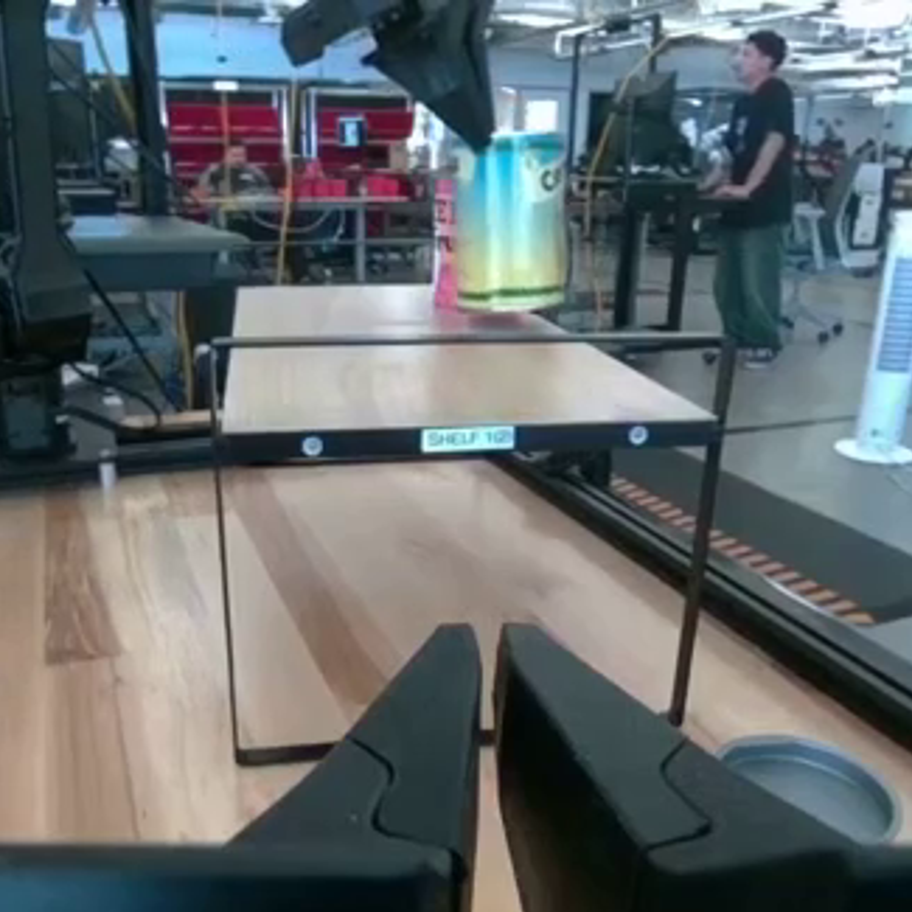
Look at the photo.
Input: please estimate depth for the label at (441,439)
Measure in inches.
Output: ~13.8 in.
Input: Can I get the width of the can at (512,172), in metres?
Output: ~0.061 m.
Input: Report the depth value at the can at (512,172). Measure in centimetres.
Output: ~51.3 cm.
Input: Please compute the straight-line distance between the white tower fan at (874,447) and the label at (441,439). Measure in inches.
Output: ~130.6 in.
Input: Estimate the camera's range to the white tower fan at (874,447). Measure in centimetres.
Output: ~322.3 cm.
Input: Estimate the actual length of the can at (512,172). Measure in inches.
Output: ~3.8 in.
